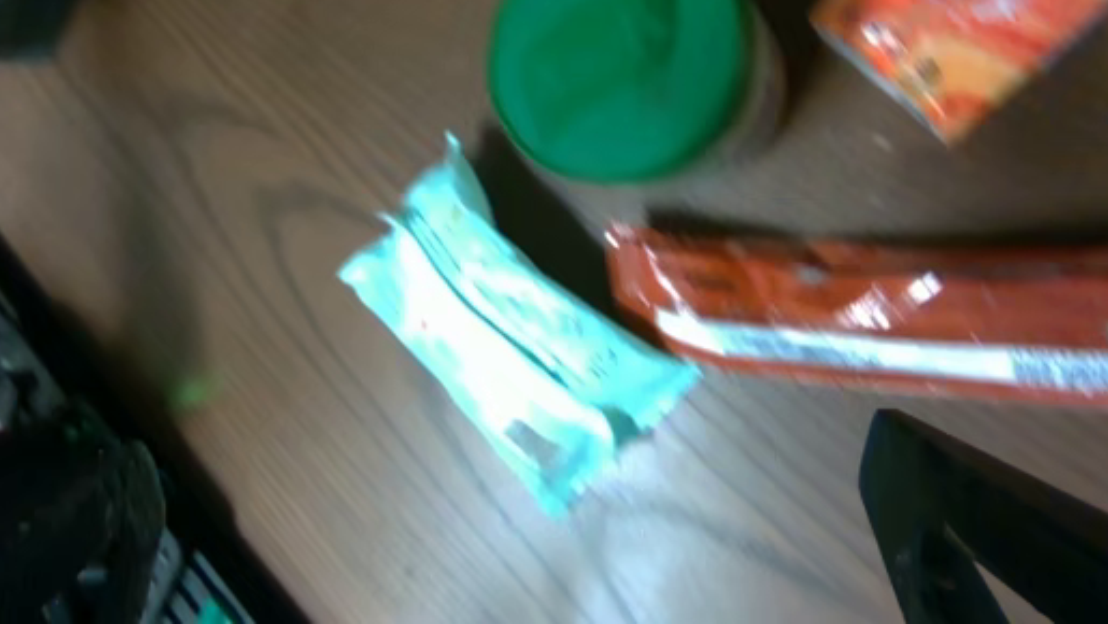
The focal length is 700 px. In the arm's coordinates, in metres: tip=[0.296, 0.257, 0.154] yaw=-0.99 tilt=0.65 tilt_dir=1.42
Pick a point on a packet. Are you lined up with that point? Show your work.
Packet: pixel (554, 379)
Going straight down, the gripper lands at: (721, 339)
Gap right in the picture ≈ -0.055 m
Gap up in the picture ≈ -0.018 m
Picture right, in the arm's axes = (cos(yaw), sin(yaw)) = (cos(-0.99), sin(-0.99)) = (0.549, -0.836)
Picture up, in the arm's axes = (-sin(yaw), cos(yaw)) = (0.836, 0.549)
Move = gap right × picture right + gap up × picture up = -0.055 × (0.549, -0.836) + (-0.018) × (0.836, 0.549) = (-0.045, 0.036) m
New position = tip + move = (0.296, 0.257) + (-0.045, 0.036) = (0.251, 0.293) m
Length of the move = √((-0.045)² + 0.036²) = 0.058 m
Lined up (within 0.02 m)? 0.058 ≥ 0.02, so no
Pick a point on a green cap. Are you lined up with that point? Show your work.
Green cap: pixel (620, 41)
Going straight down, the gripper lands at: (721, 339)
Gap right in the picture ≈ -0.009 m
Gap up in the picture ≈ 0.080 m
Picture right, in the arm's axes = (cos(yaw), sin(yaw)) = (cos(-0.99), sin(-0.99)) = (0.549, -0.836)
Picture up, in the arm's axes = (-sin(yaw), cos(yaw)) = (0.836, 0.549)
Move = gap right × picture right + gap up × picture up = -0.009 × (0.549, -0.836) + 0.080 × (0.836, 0.549) = (0.062, 0.051) m
New position = tip + move = (0.296, 0.257) + (0.062, 0.051) = (0.358, 0.308) m
Length of the move = √(0.062² + 0.051²) = 0.080 m
Lined up (within 0.02 m)? 0.080 ≥ 0.02, so no
